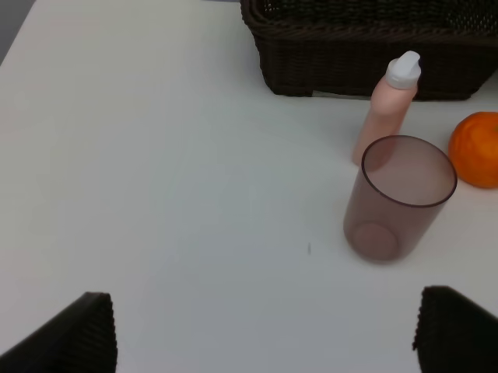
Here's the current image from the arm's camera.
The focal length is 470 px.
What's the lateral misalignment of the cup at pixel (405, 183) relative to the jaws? right 12.0 cm
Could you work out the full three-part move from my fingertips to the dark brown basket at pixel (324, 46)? right 6.7 cm; up 2.4 cm; forward 37.1 cm
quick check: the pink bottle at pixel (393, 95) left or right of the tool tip right
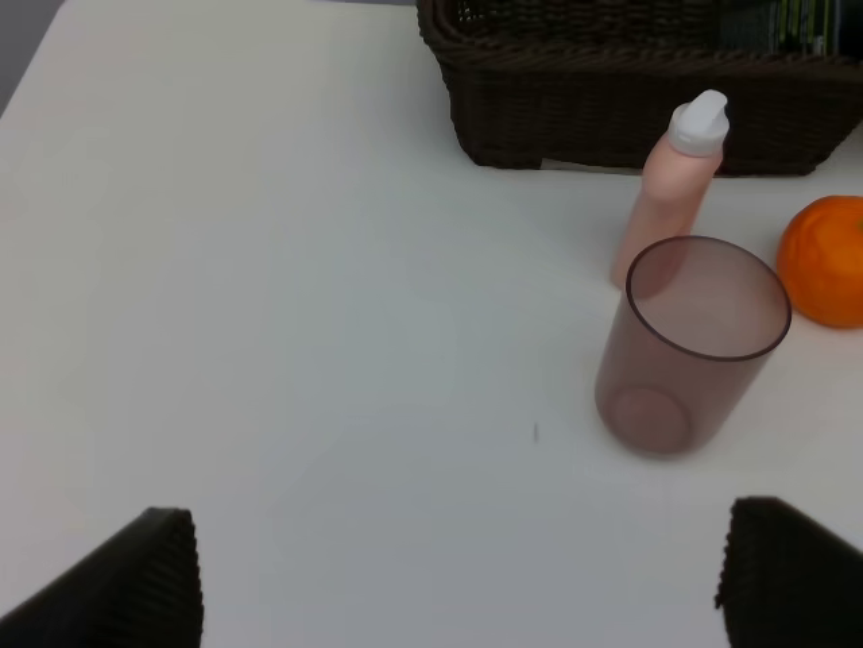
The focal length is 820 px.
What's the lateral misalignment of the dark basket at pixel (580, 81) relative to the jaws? right 7.8 cm
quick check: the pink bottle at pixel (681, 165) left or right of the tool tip right
